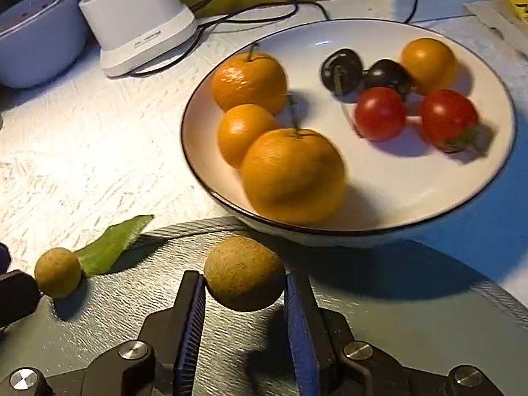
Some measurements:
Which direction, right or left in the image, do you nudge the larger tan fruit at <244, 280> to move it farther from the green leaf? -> right
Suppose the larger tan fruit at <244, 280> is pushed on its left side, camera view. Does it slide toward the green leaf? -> no
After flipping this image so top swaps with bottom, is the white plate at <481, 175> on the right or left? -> right
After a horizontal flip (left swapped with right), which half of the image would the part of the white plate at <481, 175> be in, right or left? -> left
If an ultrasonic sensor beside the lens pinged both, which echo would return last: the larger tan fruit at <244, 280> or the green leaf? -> the green leaf
